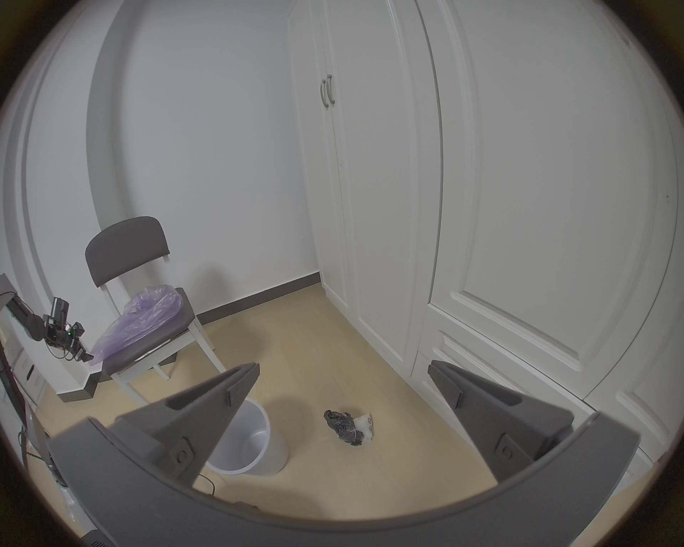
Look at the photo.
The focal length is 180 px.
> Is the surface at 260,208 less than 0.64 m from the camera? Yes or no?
no
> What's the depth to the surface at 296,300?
approx. 1.271 m
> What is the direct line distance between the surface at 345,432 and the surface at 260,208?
approx. 1.162 m
